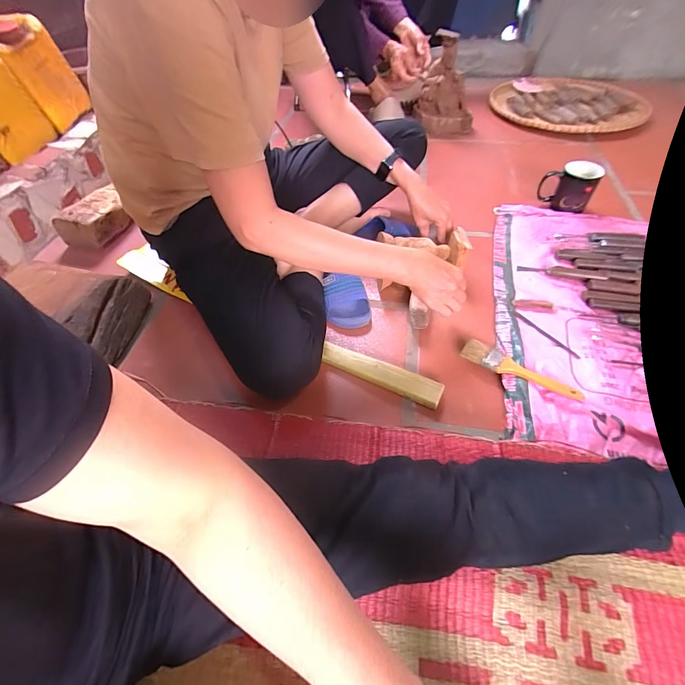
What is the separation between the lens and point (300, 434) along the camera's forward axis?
0.537 meters

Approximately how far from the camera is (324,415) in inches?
21.94

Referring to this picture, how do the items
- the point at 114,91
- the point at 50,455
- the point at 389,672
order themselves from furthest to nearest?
the point at 114,91, the point at 389,672, the point at 50,455

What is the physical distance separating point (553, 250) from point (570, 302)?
15.8 cm

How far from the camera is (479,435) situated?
0.520 m

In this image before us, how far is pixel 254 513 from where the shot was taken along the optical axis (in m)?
0.250

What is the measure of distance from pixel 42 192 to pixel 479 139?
1.181 metres

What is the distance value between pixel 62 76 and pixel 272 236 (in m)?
0.914

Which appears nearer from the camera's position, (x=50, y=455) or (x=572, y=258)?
(x=50, y=455)

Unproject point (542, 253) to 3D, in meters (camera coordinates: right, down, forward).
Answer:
(0.423, -0.188, 0.755)

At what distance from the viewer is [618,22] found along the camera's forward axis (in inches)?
47.46

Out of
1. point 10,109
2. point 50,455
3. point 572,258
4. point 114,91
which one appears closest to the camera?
point 50,455

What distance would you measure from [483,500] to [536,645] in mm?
161

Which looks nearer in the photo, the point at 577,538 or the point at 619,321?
the point at 577,538

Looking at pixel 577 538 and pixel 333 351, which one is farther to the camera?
pixel 333 351

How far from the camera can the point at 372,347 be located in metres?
0.640

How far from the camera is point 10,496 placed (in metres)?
0.166

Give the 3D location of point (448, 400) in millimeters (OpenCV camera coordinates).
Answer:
(165, 90, 560)

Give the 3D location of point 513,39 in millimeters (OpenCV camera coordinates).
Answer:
(688, -1220, 1438)

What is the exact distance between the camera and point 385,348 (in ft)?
2.080

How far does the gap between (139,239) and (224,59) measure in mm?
560

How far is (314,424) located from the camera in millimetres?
548

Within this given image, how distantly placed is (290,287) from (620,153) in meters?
1.062
